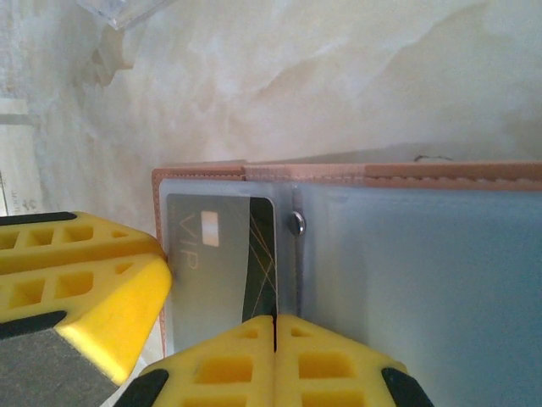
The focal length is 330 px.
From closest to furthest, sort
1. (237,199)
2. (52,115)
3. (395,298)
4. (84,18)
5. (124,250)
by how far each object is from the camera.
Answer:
(395,298) < (237,199) < (124,250) < (84,18) < (52,115)

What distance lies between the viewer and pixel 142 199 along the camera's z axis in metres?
0.159

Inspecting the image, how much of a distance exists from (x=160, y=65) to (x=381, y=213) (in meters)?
0.105

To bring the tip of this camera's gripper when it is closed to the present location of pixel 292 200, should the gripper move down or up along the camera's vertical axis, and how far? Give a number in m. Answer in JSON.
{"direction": "up", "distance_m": 0.037}

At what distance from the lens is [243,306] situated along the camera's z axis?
10.2 centimetres

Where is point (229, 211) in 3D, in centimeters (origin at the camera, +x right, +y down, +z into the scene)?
(-1.3, 0.1, 10.2)

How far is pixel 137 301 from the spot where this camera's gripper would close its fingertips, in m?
0.046

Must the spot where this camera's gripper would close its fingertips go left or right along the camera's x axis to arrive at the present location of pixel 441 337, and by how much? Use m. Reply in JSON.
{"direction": "right", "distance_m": 0.034}

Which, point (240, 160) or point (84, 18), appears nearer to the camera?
point (240, 160)

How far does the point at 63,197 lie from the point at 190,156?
0.175 meters

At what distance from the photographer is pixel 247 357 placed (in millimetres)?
70

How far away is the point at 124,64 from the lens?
151 millimetres

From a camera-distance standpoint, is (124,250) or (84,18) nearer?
(124,250)

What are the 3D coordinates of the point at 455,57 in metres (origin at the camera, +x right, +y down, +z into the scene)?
(0.035, -0.028, 0.062)

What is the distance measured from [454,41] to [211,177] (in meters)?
0.075

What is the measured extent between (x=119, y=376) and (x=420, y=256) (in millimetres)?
96

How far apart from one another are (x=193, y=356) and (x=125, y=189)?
0.124 m

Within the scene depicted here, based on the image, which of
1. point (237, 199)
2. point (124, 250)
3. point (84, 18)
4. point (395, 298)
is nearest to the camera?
point (395, 298)

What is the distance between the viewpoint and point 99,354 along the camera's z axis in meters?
0.096

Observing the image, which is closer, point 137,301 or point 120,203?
point 137,301

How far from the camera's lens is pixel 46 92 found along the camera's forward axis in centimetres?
23.6

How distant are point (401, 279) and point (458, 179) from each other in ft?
0.079

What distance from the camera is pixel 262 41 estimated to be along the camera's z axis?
0.306 ft

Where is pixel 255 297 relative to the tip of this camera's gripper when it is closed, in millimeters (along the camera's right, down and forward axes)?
(-5, -9, 5)

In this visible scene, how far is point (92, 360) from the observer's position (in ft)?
0.313

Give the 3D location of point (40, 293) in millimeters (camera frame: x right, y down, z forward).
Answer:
(-70, 26, 100)

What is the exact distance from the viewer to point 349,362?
0.067 m
